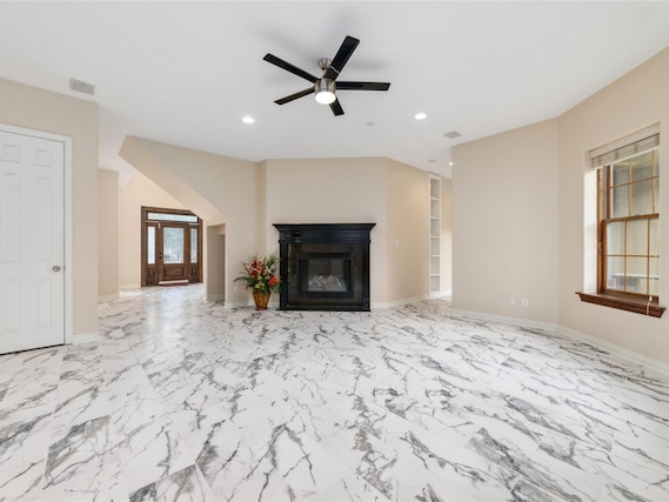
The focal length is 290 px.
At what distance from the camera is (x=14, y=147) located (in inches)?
119

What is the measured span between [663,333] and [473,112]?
3.05m

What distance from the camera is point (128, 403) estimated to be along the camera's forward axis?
2064 millimetres

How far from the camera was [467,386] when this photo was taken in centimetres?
243

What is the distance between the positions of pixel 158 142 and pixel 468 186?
524 centimetres

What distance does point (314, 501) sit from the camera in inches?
51.1

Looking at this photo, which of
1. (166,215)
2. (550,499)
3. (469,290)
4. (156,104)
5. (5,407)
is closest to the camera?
(550,499)

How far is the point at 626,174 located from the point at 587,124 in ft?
2.43

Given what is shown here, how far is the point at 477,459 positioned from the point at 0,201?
4768mm

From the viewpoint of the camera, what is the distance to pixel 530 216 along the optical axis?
14.0 feet

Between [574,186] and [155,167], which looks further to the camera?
[155,167]

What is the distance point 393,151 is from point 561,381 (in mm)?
4153

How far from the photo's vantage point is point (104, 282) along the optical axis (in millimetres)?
6135

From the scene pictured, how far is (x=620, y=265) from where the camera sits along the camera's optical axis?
3446 mm

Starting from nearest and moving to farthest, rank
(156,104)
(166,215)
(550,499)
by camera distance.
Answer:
(550,499) < (156,104) < (166,215)

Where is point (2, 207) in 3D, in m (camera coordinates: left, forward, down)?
(3.49, 2.96, -0.46)

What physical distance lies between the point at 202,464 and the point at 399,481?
39.6 inches

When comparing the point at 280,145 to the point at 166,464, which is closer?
the point at 166,464

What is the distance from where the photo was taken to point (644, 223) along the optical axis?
3.14 m

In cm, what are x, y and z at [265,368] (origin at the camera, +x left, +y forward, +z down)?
(66, 272, 110)

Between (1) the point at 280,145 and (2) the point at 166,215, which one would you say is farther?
(2) the point at 166,215

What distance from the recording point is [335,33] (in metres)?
2.41

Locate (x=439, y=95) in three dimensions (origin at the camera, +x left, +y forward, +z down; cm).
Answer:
(-122, 344, -181)
